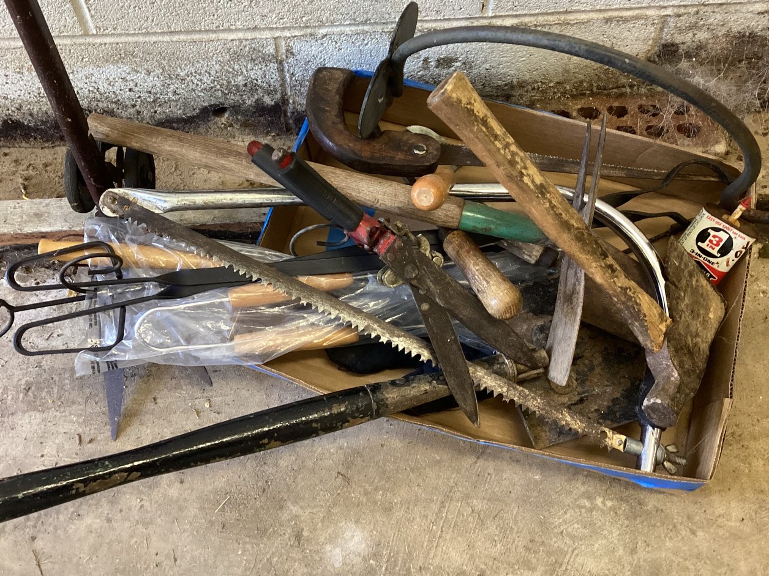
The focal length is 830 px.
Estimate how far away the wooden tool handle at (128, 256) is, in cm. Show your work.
Endpoints: (37, 247), (221, 264)
True size: about 18.9 cm
Size in the image = sqrt((221 - 37)^2 + (264 - 247)^2) = 185 px
Distance from the camera = focal length * true size / size in the image = 830 * 18.9 / 185 = 84.8 cm
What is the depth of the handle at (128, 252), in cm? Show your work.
Endpoints: (37, 246), (220, 265)
True size: about 18.8 cm
Size in the image = sqrt((220 - 37)^2 + (265 - 246)^2) = 184 px
Distance from the camera = focal length * true size / size in the image = 830 * 18.8 / 184 = 84.8 cm
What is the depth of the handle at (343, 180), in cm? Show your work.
Endpoints: (88, 123), (459, 215)
True size: about 39.1 cm
Size in the image = sqrt((459 - 88)^2 + (215 - 123)^2) = 382 px
Distance from the camera = focal length * true size / size in the image = 830 * 39.1 / 382 = 85.0 cm
